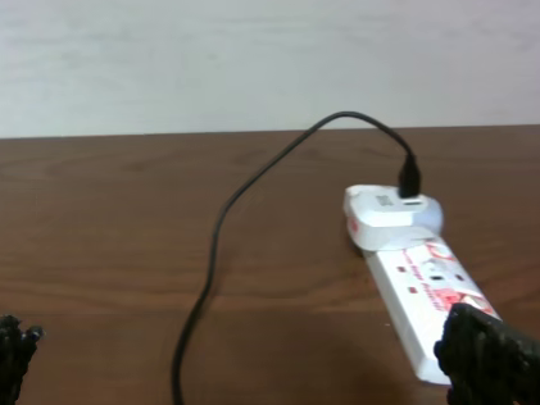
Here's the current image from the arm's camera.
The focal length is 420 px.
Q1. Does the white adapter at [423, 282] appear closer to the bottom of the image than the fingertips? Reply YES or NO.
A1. NO.

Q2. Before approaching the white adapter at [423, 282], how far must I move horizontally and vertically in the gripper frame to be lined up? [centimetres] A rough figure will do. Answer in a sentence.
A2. Move 14cm right and 11cm down.

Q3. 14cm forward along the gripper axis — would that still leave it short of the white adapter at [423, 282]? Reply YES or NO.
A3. YES

